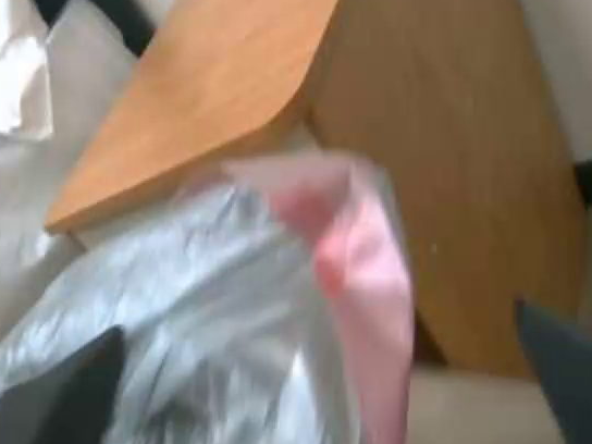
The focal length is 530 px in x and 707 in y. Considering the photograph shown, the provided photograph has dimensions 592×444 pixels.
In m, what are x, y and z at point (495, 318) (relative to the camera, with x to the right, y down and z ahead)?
(0.181, 0.066, 0.480)

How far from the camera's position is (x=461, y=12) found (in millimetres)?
486

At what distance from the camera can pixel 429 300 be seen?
397 millimetres

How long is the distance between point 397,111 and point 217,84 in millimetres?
138

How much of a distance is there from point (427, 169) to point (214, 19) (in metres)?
0.243

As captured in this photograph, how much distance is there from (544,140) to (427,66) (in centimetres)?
26.2

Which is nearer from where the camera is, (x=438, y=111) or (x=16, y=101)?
(x=438, y=111)

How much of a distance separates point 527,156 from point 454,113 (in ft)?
0.533

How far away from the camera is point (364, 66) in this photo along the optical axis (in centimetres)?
36.3

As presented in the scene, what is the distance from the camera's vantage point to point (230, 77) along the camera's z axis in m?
0.402

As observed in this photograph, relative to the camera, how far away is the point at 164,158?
1.315 feet

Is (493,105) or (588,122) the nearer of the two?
(493,105)

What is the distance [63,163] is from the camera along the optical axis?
665mm

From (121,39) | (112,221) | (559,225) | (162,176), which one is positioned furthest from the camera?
(121,39)

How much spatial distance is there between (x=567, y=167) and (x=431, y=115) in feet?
1.069

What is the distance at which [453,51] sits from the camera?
465 millimetres

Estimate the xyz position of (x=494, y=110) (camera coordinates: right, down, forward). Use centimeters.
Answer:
(18.9, -7.9, 51.9)

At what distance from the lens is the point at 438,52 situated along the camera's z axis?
1.458 ft

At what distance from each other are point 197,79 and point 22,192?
313mm

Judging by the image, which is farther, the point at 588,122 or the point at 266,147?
the point at 588,122

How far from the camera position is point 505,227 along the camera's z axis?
512 millimetres

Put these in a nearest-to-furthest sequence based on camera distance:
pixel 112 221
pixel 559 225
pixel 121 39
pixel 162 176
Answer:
1. pixel 162 176
2. pixel 112 221
3. pixel 559 225
4. pixel 121 39

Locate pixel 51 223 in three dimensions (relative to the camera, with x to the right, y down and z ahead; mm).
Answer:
(-253, 1, 539)
